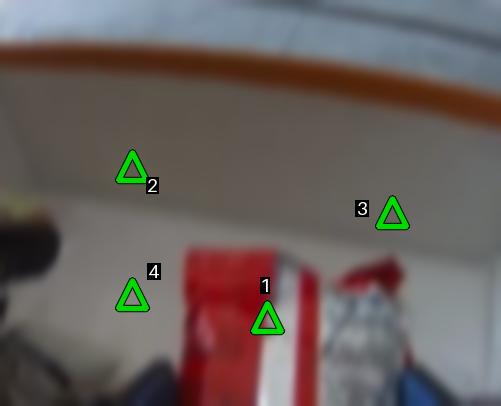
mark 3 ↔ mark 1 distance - 0.14 m
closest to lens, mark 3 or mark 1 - Mark 1
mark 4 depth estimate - 0.27 m
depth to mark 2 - 0.29 m
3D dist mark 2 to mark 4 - 0.07 m
